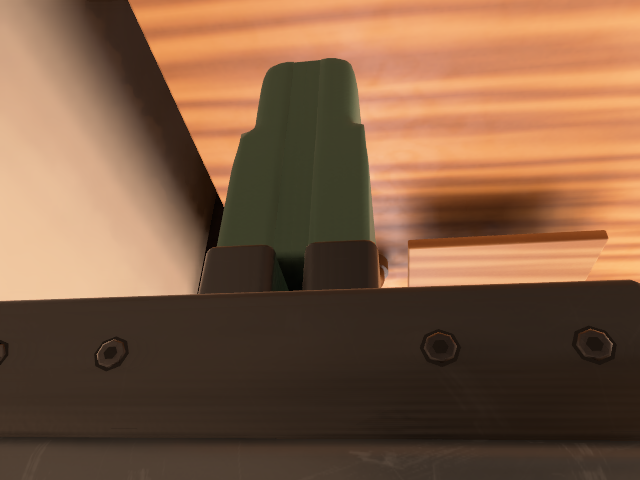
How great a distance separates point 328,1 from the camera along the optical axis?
0.305m

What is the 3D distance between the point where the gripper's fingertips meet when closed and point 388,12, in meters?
0.215

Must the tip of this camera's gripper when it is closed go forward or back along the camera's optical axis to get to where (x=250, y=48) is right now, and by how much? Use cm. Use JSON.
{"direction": "forward", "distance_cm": 20.5}

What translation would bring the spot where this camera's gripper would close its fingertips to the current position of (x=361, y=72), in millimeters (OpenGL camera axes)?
(28, 84, -217)

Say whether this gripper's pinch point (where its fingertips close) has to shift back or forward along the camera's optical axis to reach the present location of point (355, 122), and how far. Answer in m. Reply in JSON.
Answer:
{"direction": "back", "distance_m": 0.026}

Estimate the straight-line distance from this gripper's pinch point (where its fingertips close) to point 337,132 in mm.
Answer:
32

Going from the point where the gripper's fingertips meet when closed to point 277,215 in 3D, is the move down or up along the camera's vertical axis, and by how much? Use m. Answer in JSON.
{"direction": "down", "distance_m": 0.025}

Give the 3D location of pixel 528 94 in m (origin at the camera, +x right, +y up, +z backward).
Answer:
(0.145, 0.101, -0.355)

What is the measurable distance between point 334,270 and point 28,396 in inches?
1.75

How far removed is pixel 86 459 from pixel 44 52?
0.489 m

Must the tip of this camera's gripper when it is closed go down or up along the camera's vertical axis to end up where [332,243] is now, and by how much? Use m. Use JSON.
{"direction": "down", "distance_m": 0.030}

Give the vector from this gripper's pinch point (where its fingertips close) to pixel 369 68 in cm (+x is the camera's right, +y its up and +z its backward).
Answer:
(3.3, 8.6, -21.4)

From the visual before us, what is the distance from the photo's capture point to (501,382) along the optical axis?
0.195 ft

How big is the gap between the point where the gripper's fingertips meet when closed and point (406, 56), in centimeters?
23.2

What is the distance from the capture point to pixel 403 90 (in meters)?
0.356

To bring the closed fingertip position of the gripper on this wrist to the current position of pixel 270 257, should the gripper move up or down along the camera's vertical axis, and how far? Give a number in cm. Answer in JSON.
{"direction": "down", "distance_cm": 3.2}

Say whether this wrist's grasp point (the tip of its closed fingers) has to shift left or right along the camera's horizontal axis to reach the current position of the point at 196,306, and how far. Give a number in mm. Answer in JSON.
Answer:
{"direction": "left", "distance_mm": 17}

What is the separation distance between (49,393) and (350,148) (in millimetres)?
61

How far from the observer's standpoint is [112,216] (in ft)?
1.814

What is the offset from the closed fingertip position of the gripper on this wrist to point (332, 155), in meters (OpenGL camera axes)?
(0.002, -0.014, 0.035)
